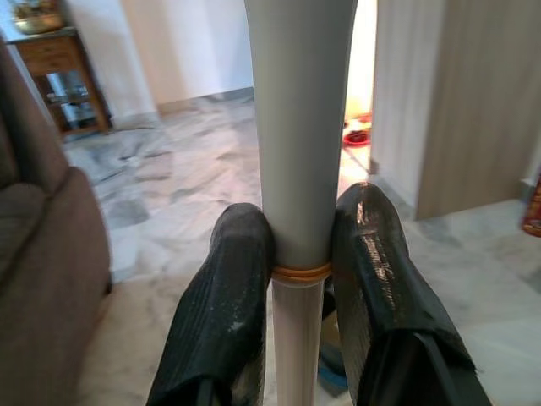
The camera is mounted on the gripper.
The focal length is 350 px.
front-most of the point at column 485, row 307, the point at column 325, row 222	the point at column 325, row 222
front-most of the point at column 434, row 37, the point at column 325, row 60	the point at column 325, row 60
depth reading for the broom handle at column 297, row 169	8.2 centimetres
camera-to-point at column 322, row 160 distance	8.3 centimetres
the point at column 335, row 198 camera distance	9.3 centimetres
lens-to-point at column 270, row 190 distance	8.9 centimetres
